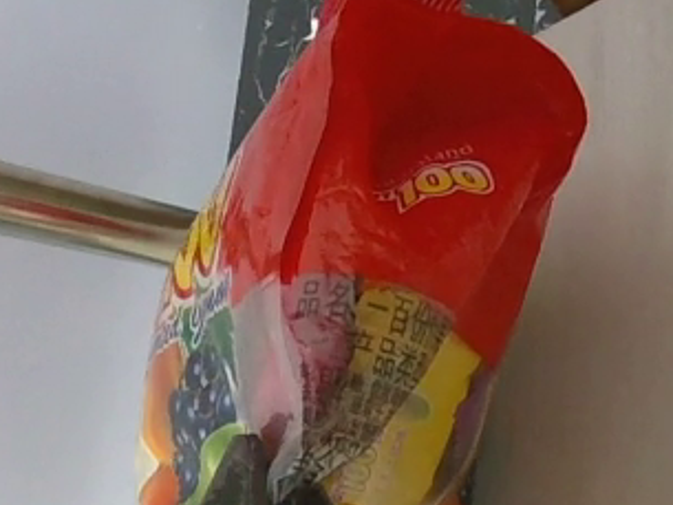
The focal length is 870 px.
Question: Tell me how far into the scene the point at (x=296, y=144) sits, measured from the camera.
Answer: 13.3 centimetres.

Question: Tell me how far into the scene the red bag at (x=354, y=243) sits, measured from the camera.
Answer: 12.1 centimetres.

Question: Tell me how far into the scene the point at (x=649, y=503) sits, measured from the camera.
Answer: 16.1 centimetres.

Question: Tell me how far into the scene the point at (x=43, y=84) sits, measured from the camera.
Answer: 51.8 centimetres.

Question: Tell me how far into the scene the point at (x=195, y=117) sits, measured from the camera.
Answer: 56.5 centimetres.

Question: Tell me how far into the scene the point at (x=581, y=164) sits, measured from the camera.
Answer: 19.6 centimetres.

